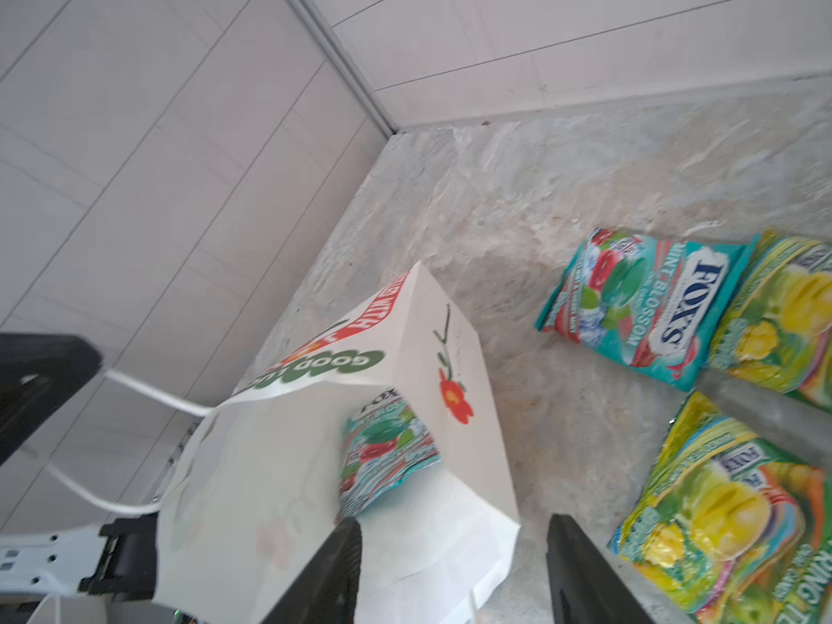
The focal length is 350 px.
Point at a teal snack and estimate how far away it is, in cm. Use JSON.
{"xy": [643, 293], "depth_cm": 31.9}
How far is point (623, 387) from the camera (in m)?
0.325
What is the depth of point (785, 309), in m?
0.259
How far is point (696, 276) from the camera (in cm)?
30.0
